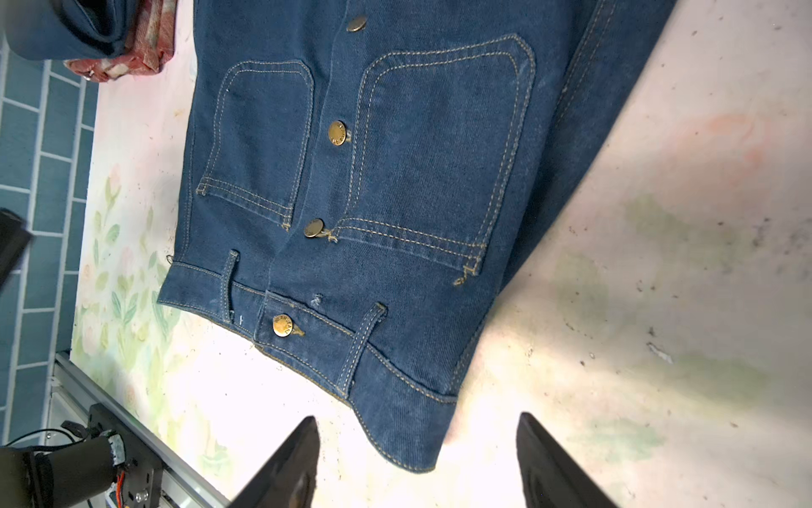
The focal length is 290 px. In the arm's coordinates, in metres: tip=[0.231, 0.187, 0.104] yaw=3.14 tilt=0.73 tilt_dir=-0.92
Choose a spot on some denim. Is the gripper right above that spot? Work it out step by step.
Denim: pixel (475, 96)
Spot straight below the gripper: (482, 365)
Error right in the picture ≈ 0.008 m (as if seen from straight overhead; perspective puts the point's pixel left of the landing spot)
Error up in the picture ≈ 0.144 m
Picture right, in the arm's axes = (cos(yaw), sin(yaw)) = (cos(3.14), sin(3.14)) = (-1.000, 0.002)
Picture up, in the arm's axes = (-sin(yaw), cos(yaw)) = (-0.002, -1.000)
Move = error right × picture right + error up × picture up = 0.008 × (-1.000, 0.002) + 0.144 × (-0.002, -1.000) = (-0.008, -0.144) m
Goal = tip + move = (0.231, 0.187) + (-0.008, -0.144) = (0.223, 0.043) m
Length of the move = √((-0.008)² + (-0.144)²) = 0.144 m
Lined up (within 0.02 m)? 0.144 ≥ 0.02, so no
